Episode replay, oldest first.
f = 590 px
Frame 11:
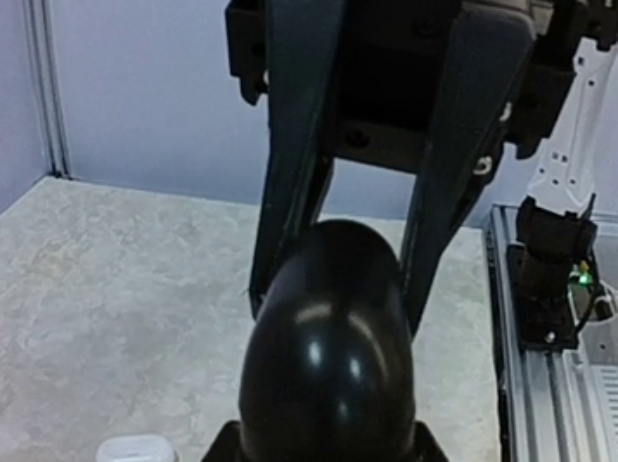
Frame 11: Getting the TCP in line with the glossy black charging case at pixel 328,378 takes 0.0 centimetres to the right and 3.1 centimetres up.
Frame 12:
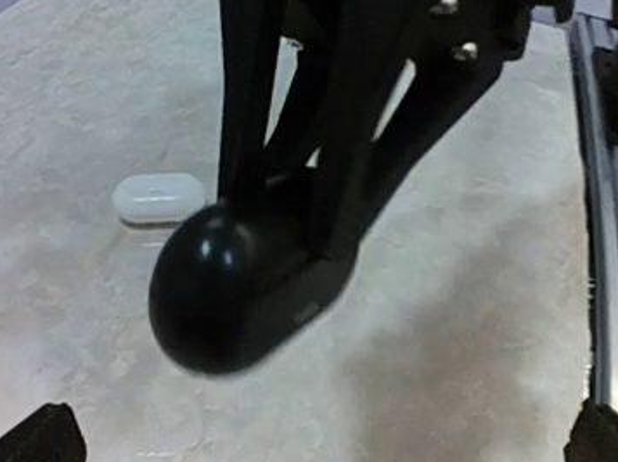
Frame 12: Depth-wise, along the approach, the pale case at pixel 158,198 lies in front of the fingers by 28.5 centimetres.
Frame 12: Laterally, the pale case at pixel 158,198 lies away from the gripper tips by 11.6 centimetres to the left.
